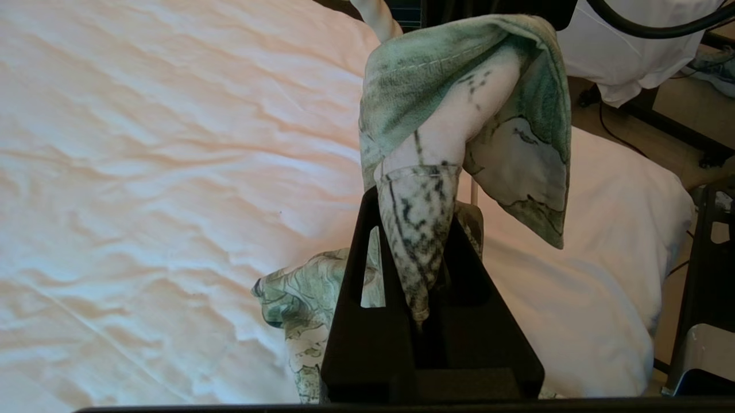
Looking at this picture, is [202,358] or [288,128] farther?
[288,128]

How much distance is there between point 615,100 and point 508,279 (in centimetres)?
90.2

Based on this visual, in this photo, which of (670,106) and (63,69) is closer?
(63,69)

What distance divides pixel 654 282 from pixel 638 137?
118.0 centimetres

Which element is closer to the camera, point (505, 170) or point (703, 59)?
point (505, 170)

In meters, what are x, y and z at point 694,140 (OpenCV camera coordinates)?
(1.164, -0.253, 1.323)

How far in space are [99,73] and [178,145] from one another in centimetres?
17.0

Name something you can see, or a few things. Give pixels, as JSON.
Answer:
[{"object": "shirt", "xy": [416, 241]}]

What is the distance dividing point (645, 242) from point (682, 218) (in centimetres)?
9.1

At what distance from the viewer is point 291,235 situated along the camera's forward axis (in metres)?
0.45

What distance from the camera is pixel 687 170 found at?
4.331 feet

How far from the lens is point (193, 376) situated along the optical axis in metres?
0.37

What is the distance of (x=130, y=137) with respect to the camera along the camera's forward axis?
49.1cm

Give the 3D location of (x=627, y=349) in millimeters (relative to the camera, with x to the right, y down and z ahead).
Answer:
(288, 155, 412)

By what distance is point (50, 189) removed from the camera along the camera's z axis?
0.46 metres

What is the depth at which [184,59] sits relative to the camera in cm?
56.2

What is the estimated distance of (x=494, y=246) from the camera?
45.0 cm

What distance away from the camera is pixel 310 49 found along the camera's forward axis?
593mm
